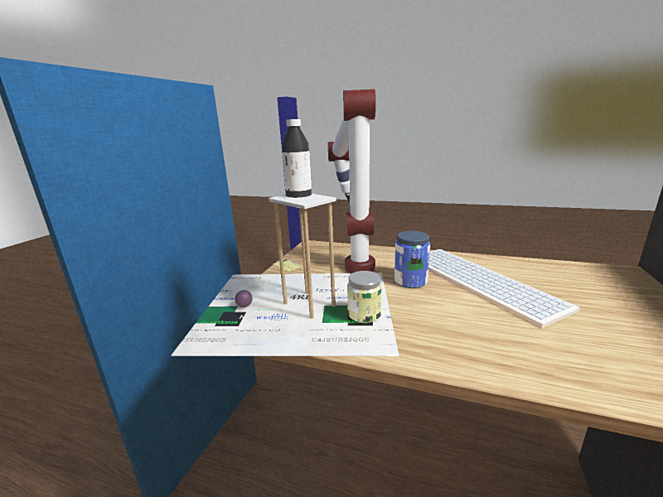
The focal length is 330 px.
Give the depth of the jar @ column 364, row 296 relative to the camera. Use inches. 28.1 inches
Between the jar @ column 364, row 296 and the keyboard @ column 500, row 290, what's the distance? Use inches. 14.5 inches
Between the keyboard @ column 500, row 290 and the bottle @ column 296, row 161, which is at greater depth? the keyboard
I want to know how far the spot at column 88, row 425 is from the camera. Use inches. 57.8 inches
What's the z-distance of the spot at column 309, row 264 from the camera? Use inches. 28.4 inches
what is distance of the spot at column 46, row 117 to the camera
Use inches. 28.6 inches
How far is the spot at column 373, row 306 from where the picture was taken? Use inches. 28.6 inches
If I'm looking through this camera, how far away is the spot at column 15, row 393? Use inches. 65.8 inches
